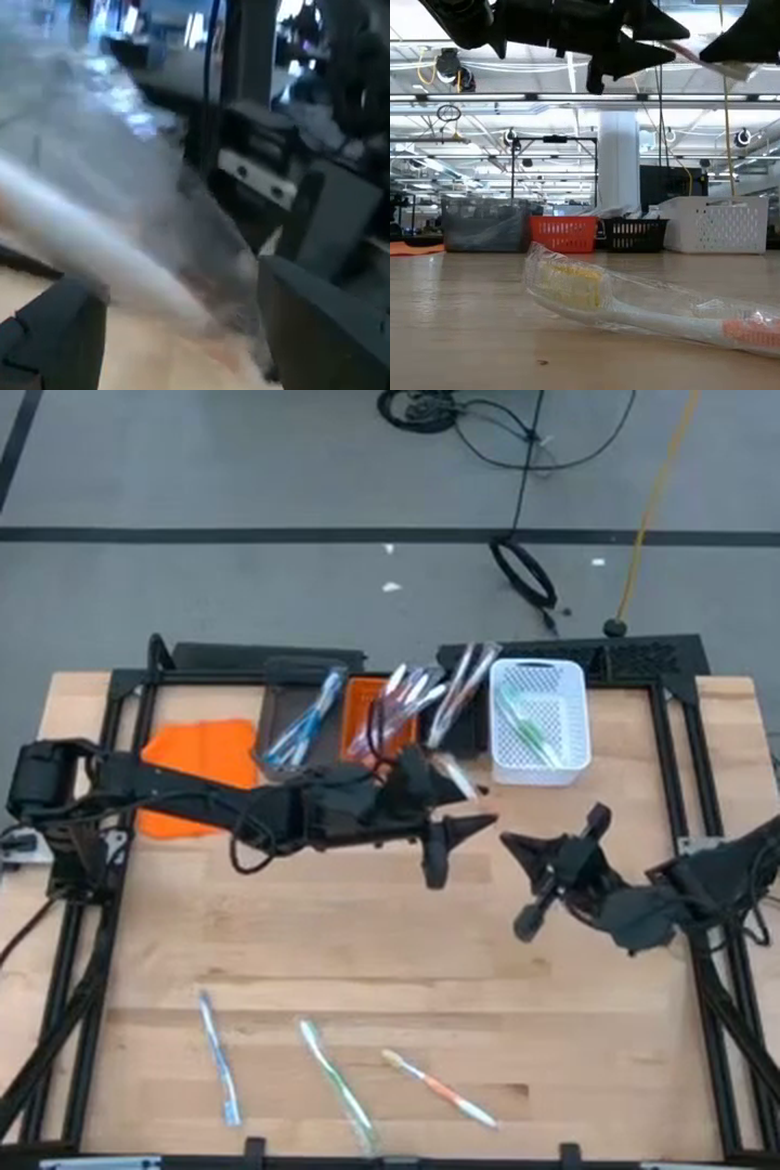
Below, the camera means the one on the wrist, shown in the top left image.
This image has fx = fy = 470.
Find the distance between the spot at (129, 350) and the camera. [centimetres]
43 cm
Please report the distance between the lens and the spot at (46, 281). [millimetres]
486 mm
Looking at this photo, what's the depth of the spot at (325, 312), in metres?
0.08 m
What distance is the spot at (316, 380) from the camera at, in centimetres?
8 cm
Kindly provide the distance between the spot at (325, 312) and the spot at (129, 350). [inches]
15 in
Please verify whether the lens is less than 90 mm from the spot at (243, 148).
no
